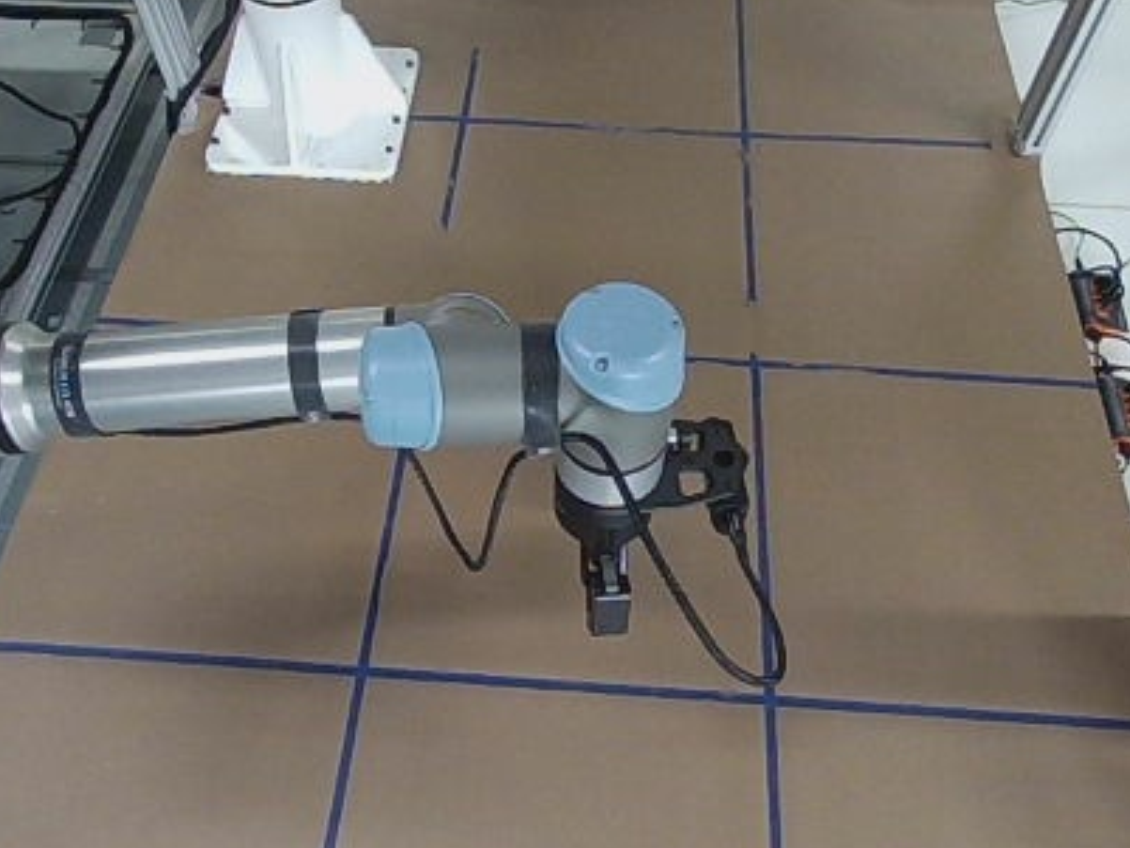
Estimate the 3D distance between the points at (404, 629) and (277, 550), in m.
0.166
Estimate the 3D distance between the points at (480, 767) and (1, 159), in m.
2.135
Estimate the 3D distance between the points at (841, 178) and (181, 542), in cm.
95.5
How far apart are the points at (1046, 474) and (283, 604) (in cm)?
83.4
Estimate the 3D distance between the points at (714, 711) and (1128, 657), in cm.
41.8
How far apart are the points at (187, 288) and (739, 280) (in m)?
0.693
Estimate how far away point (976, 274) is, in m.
1.316
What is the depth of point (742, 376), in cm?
123.0
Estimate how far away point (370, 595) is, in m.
1.069
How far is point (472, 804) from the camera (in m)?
0.954
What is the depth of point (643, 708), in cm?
100.2
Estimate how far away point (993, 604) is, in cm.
106.5
